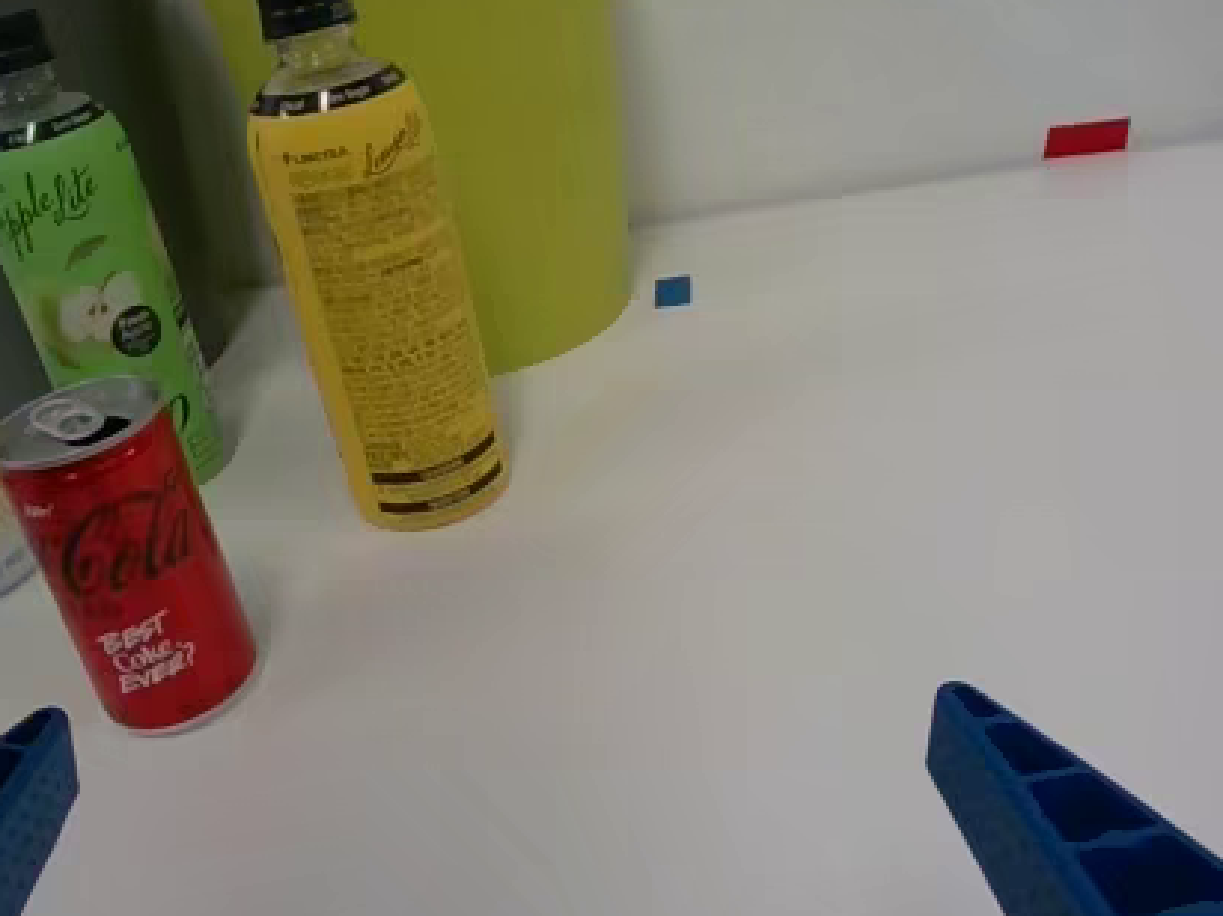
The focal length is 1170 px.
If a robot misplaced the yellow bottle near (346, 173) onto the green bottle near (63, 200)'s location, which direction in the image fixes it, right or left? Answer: right
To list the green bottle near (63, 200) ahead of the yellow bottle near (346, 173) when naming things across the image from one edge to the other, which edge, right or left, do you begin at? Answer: left
